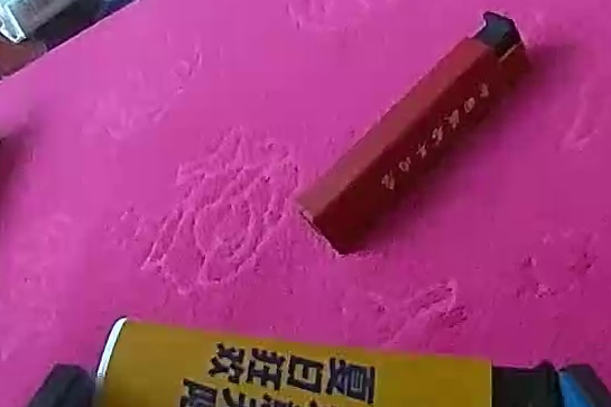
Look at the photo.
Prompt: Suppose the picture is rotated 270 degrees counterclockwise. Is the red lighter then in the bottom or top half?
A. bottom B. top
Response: A. bottom

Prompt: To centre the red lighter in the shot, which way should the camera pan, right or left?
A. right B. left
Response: A. right

